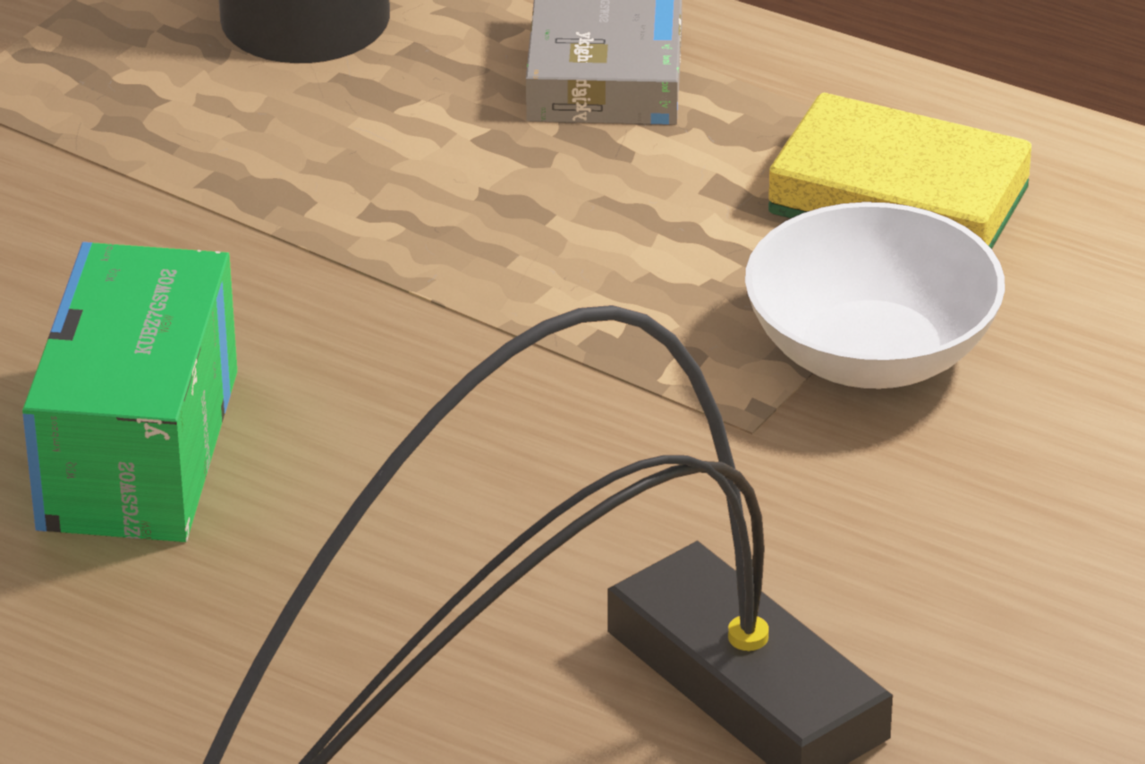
Depth of the spot at column 552, row 411 from the viewer, in m?
1.98 m
The bowl at column 874, row 292 and the sponge at column 899, row 165: distance, in m?
0.08 m
depth of the box at column 604, row 61
Answer in m.
2.15 m
